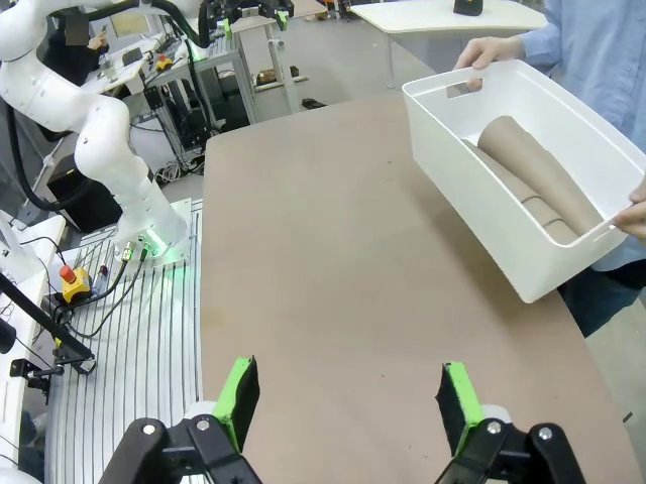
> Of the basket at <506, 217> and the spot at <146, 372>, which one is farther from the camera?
spot at <146, 372>
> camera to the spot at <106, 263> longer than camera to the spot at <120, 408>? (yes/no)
yes
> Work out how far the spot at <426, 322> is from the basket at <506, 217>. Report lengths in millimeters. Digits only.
214
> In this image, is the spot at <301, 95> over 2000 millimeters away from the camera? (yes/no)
yes
